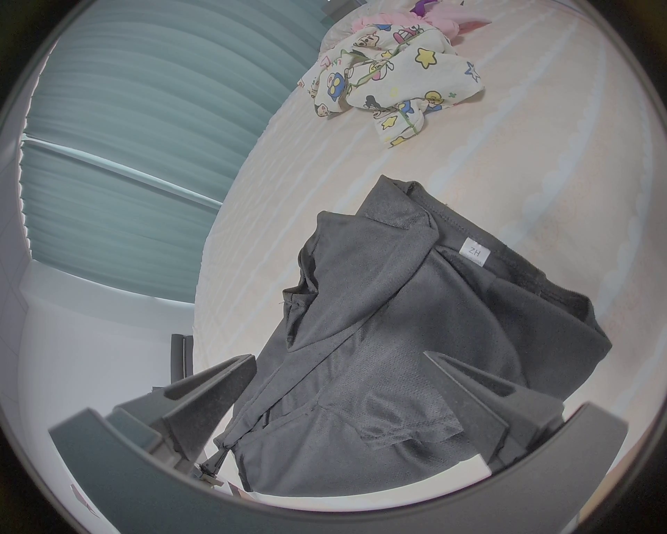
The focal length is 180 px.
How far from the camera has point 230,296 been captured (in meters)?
0.445

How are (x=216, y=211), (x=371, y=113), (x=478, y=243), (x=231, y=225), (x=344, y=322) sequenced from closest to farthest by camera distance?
(x=478, y=243), (x=344, y=322), (x=371, y=113), (x=231, y=225), (x=216, y=211)

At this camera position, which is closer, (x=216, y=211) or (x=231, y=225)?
(x=231, y=225)

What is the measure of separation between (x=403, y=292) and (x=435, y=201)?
0.264 ft

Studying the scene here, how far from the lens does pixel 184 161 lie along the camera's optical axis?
3.315 feet

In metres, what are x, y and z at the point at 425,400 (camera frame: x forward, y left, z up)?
(0.094, -0.060, -0.087)

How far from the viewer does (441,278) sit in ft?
0.361

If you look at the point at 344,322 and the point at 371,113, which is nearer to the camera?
the point at 344,322

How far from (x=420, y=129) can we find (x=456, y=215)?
11.2 centimetres

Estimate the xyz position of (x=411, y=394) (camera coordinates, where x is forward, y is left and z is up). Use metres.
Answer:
(0.102, -0.054, -0.087)

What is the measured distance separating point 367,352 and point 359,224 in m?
0.113

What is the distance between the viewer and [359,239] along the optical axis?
6.56 inches

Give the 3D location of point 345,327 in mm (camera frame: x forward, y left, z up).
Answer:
(154, -11, -53)

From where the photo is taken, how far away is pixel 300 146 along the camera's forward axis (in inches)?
14.33

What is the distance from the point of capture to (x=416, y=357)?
0.109 meters

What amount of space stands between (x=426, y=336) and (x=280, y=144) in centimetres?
62.4

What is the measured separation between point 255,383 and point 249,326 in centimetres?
11.5

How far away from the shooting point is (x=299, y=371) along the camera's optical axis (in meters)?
0.181

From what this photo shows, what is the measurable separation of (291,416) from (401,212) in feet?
0.825

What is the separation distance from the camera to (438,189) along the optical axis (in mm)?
136

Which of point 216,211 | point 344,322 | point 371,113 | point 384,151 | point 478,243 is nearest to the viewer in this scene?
point 478,243

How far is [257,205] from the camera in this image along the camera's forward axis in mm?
458

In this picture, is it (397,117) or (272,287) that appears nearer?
(397,117)
